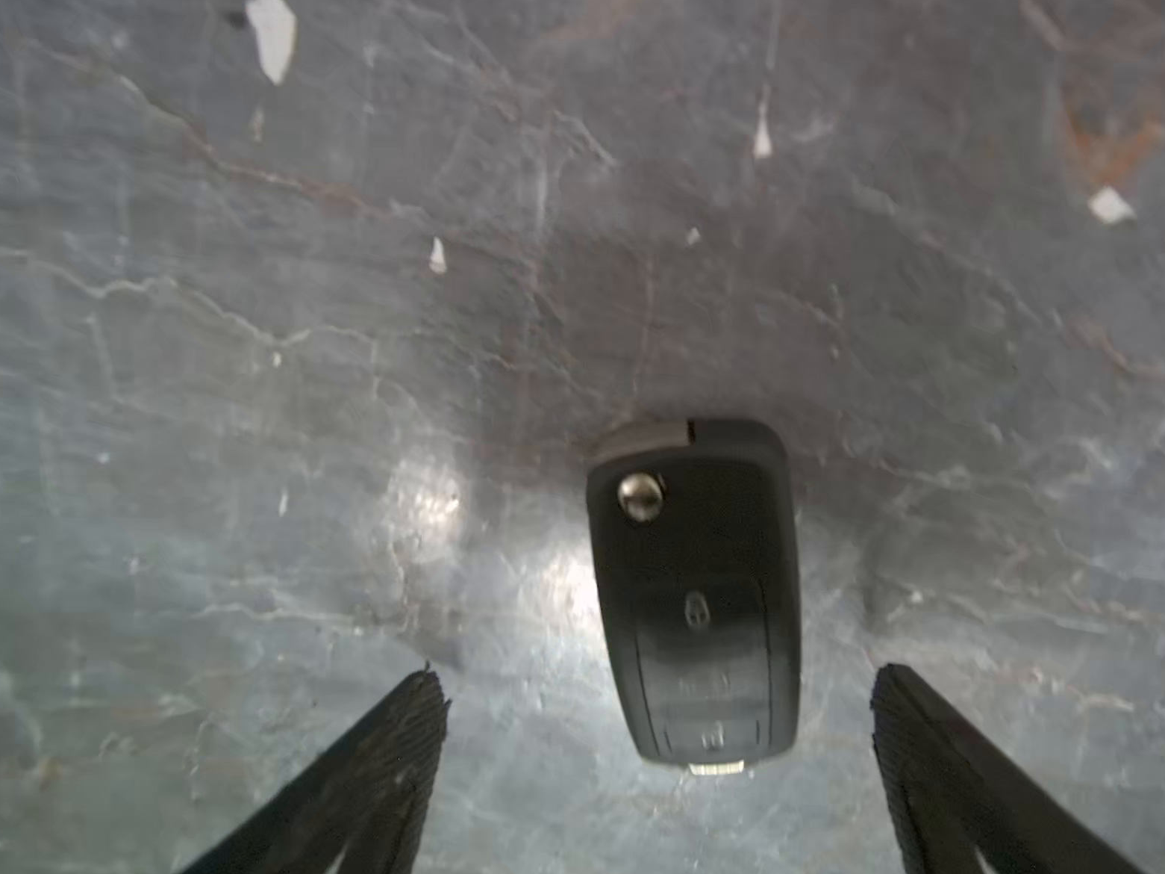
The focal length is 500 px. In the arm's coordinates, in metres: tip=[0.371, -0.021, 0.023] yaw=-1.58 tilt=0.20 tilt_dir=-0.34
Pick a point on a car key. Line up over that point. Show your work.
Car key: pixel (692, 597)
Going straight down, the gripper lands at: (658, 703)
Error right in the image ≈ 0.005 m
Error up in the image ≈ 0.028 m
Image right, in the arm's axes = (cos(yaw), sin(yaw)) = (cos(-1.58), sin(-1.58)) = (-0.009, -1.000)
Image up, in the arm's axes = (-sin(yaw), cos(yaw)) = (1.000, -0.009)
Move = error right × image right + error up × image up = 0.005 × (-0.009, -1.000) + 0.028 × (1.000, -0.009) = (0.028, -0.005) m
New position = tip + move = (0.371, -0.021) + (0.028, -0.005) = (0.399, -0.026) m
Distance to move = √(0.028² + (-0.005)²) = 0.028 m
Lined up already (within 0.02 m)? 0.028 ≥ 0.02, so no
